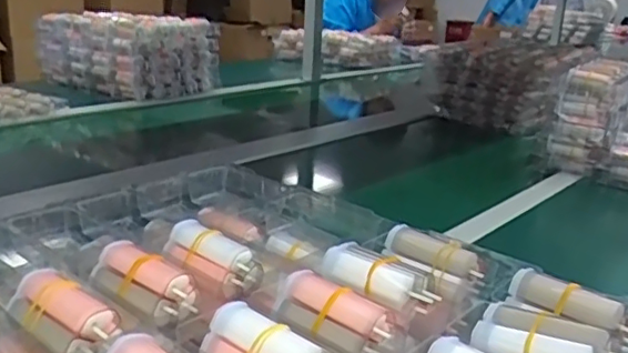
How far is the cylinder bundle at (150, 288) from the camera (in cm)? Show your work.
Edges: (101, 252), (196, 313)
Actual size ~ 6.6 cm
Size in the image = sqrt((196 - 101)**2 + (313 - 252)**2) = 113 px
Focal length ~ 630 px
Depth = focal length * actual size / size in the image = 630 * 6.6 / 113 = 36.8 cm
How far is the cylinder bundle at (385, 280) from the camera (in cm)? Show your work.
Edges: (326, 250), (433, 303)
Actual size ~ 7.3 cm
Size in the image = sqrt((433 - 326)**2 + (303 - 250)**2) = 119 px
Depth = focal length * actual size / size in the image = 630 * 7.3 / 119 = 38.6 cm
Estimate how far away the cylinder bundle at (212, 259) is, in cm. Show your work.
Edges: (169, 233), (259, 283)
Actual size ~ 6.7 cm
Size in the image = sqrt((259 - 169)**2 + (283 - 233)**2) = 103 px
Depth = focal length * actual size / size in the image = 630 * 6.7 / 103 = 41.0 cm
